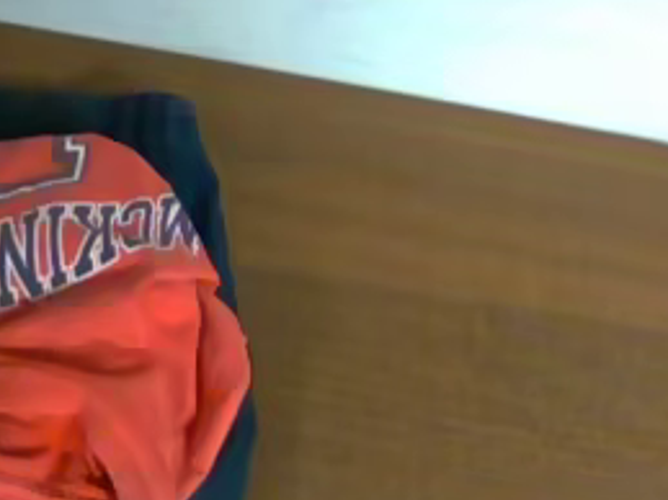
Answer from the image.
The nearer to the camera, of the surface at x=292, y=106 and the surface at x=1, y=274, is the surface at x=1, y=274.
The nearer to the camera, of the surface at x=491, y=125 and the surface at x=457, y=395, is the surface at x=457, y=395.
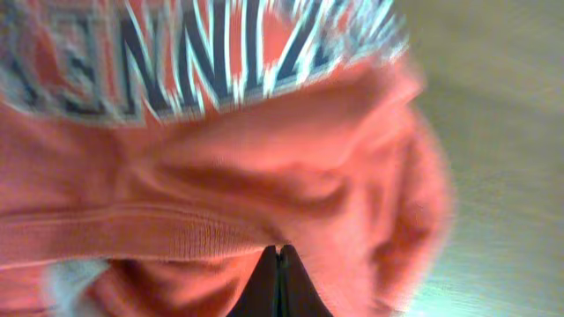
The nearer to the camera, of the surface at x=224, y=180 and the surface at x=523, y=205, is the surface at x=224, y=180.
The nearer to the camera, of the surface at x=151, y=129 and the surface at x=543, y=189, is the surface at x=151, y=129.
